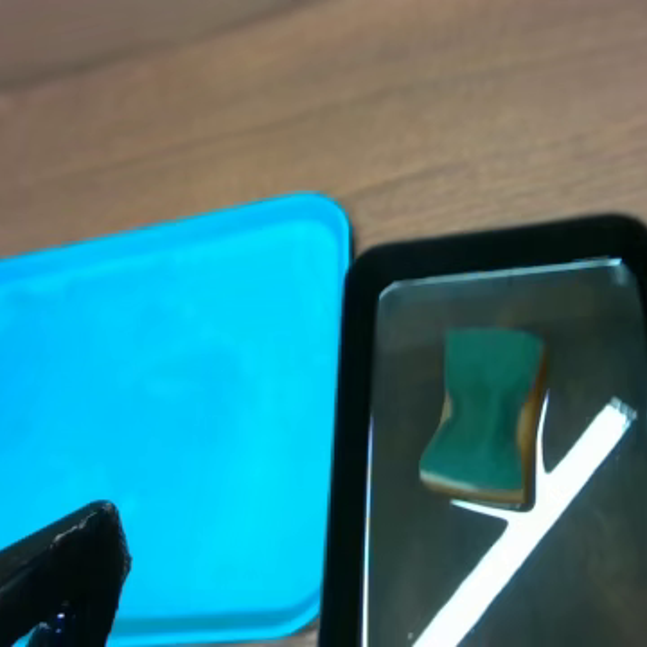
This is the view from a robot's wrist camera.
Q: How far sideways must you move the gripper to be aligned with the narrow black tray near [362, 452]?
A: Seen from the wrist camera, the narrow black tray near [362, 452] is offset from the fingertips by 2.5 cm to the left.
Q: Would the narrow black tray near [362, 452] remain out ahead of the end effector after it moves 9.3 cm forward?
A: Yes.
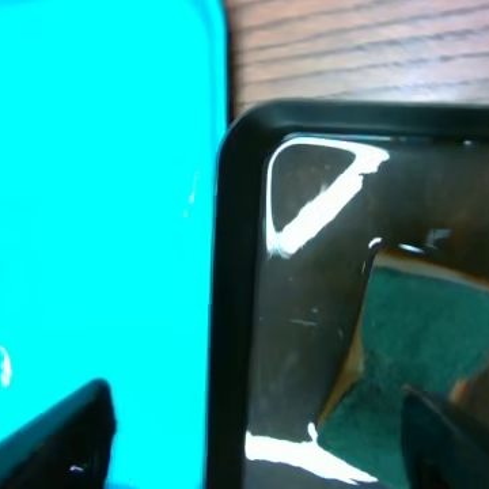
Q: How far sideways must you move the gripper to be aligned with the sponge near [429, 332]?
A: Seen from the wrist camera, the sponge near [429, 332] is offset from the fingertips by 6.7 cm to the right.
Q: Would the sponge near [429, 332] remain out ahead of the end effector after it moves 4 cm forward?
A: Yes.
